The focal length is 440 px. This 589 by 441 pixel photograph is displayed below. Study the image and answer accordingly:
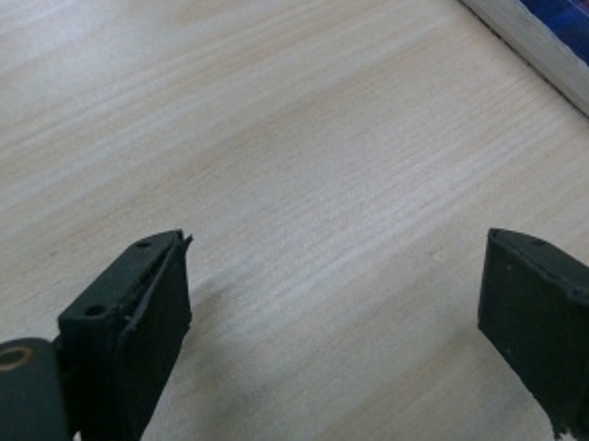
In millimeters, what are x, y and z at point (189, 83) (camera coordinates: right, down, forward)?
(-34, -44, 142)

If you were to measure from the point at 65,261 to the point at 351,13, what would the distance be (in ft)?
0.40

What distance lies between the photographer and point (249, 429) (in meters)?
0.10

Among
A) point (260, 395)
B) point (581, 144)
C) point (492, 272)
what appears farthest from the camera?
point (581, 144)

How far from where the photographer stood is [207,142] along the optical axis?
5.21 inches

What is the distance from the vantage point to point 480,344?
0.11m

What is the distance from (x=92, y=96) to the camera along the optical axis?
14.0 cm

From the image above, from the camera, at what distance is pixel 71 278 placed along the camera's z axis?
4.53 inches

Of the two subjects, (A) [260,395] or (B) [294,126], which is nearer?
(A) [260,395]

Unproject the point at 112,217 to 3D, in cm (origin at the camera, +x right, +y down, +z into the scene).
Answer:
(-5.0, -0.1, 12.2)

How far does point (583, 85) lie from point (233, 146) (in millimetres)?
106

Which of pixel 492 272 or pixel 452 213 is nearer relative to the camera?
pixel 492 272

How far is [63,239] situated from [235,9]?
9.7 cm

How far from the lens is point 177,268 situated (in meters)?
0.09

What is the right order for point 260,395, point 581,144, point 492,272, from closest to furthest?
point 492,272 < point 260,395 < point 581,144

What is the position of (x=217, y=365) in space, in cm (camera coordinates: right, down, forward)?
(-1.8, 3.5, 10.6)

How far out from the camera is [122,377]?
0.208ft

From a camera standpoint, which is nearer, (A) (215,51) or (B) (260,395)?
(B) (260,395)

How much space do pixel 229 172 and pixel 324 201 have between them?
29mm

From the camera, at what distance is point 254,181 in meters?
0.13

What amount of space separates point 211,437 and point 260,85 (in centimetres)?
10.2

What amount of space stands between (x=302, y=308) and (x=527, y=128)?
0.09 meters

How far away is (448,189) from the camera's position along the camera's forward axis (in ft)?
0.41
